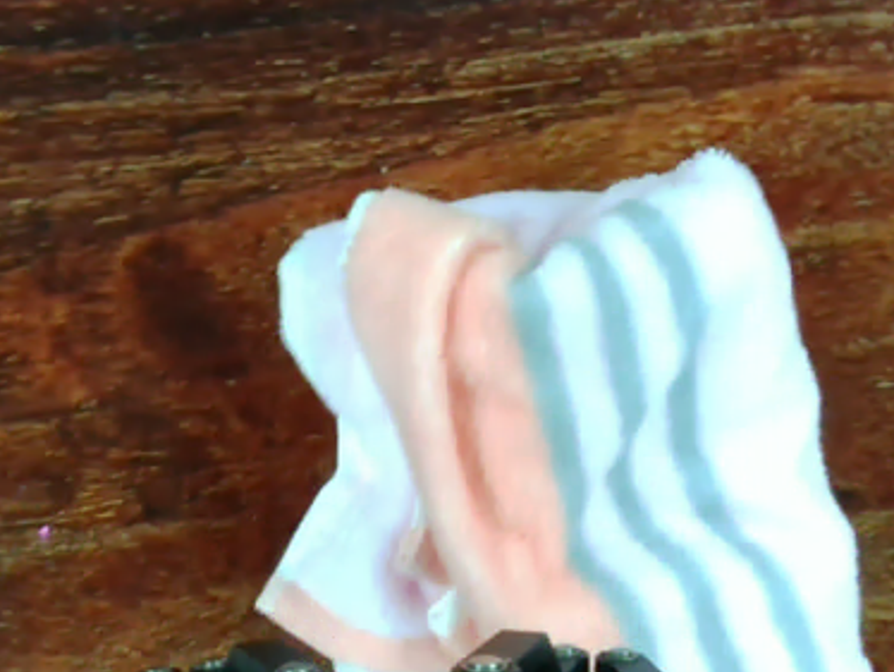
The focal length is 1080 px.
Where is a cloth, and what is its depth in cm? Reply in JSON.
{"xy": [546, 345], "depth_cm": 29.2}
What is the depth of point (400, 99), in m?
0.351
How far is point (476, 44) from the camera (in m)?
0.349
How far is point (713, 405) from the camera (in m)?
0.320
